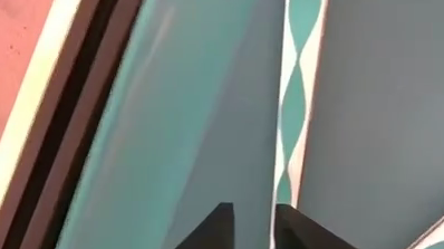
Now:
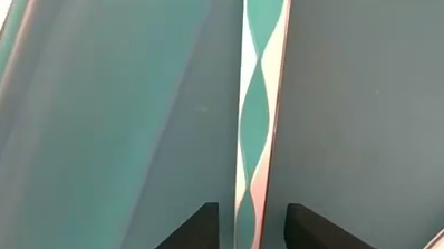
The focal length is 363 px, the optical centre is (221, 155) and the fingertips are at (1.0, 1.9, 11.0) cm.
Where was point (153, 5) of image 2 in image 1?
[206, 14]
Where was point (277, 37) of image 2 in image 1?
[314, 38]
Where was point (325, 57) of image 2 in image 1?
[355, 58]
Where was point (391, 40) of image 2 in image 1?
[415, 41]
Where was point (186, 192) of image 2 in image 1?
[229, 174]
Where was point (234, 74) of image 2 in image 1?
[275, 70]
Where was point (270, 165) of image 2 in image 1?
[305, 150]
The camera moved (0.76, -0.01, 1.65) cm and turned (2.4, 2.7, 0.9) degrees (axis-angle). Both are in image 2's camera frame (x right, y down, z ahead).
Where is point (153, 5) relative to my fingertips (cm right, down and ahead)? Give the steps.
In image 1: (206, 14)
Lens distortion: small
Without the rotation = (206, 14) rotated by (-2.4, -2.7, -0.9) degrees = (187, 31)
Shift in x = 187 - 153 = 34 px
Pixels from centre = 187 - 221 = -34 px
Depth = (focal length × move right - pixels from centre × move ahead) / shift = (363 × 0.76 - (-34) × 1.65) / 34 = (275.88 - (-56.1)) / 34 = 331.98 / 34 = 9.8 cm
Right of the camera = (x - centre x) × depth / focal length = (153 - 221) × 9.8 / 363 = -1.8 cm
Down from the camera = (y - centre y) × depth / focal length = (5 - 155) × 9.8 / 363 = -4.0 cm
Offset = (right, down, depth) - fingertips = (-1.8, -4.0, 9.8) - (1.0, 1.9, 11.0) = (-2.8, -5.9, -1.2) cm
Is that point where the fingertips would close? no
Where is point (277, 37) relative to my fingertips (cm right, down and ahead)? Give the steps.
In image 1: (314, 38)
Lens distortion: small
Without the rotation = (314, 38) rotated by (-2.4, -2.7, -0.9) degrees = (293, 54)
Shift in y = 54 - 37 = 17 px
Pixels from centre = 54 - 155 = -101 px
Depth = (focal length × move down - pixels from centre × move ahead) / shift = (363 × (-0.01) - (-101) × 1.65) / 17 = (-3.63 - (-166.65)) / 17 = 163.02 / 17 = 9.6 cm
Right of the camera = (x - centre x) × depth / focal length = (277 - 221) × 9.6 / 363 = 1.5 cm
Down from the camera = (y - centre y) × depth / focal length = (37 - 155) × 9.6 / 363 = -3.1 cm
Offset = (right, down, depth) - fingertips = (1.5, -3.1, 9.6) - (1.0, 1.9, 11.0) = (0.5, -5.0, -1.4) cm
Is that point where the fingertips would close? no
